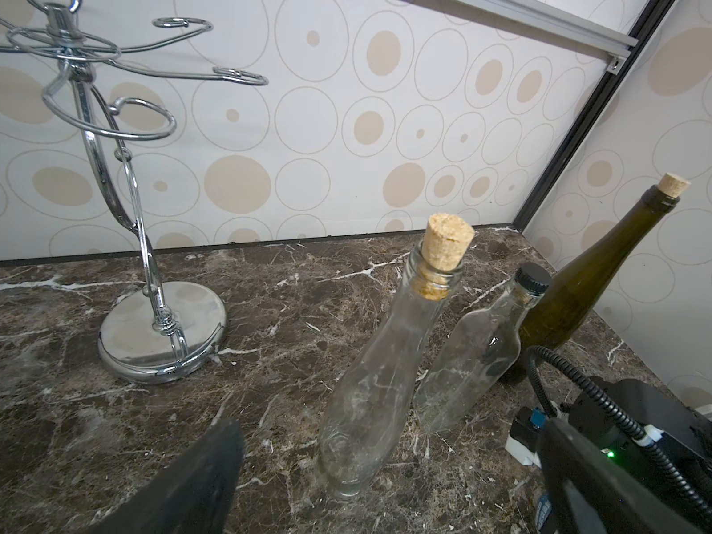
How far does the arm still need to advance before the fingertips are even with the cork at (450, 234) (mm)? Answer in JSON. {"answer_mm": 63}
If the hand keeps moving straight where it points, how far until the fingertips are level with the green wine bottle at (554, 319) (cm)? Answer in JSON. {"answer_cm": 26.5}
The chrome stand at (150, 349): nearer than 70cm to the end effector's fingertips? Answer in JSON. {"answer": true}
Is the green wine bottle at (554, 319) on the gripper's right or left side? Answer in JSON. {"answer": "right"}
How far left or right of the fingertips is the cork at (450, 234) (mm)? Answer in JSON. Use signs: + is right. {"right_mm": 28}
